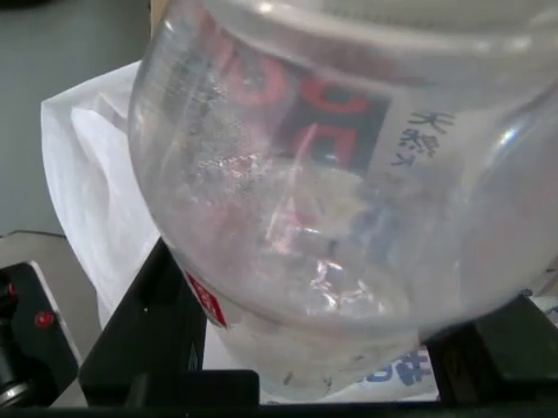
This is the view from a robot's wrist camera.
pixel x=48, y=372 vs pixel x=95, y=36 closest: pixel x=48, y=372
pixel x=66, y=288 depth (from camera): 70.6 cm
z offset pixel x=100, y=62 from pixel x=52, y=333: 44.5 cm
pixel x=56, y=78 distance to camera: 108.8 cm
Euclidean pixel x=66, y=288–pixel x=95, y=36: 84.2 cm
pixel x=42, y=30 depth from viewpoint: 116.7 cm
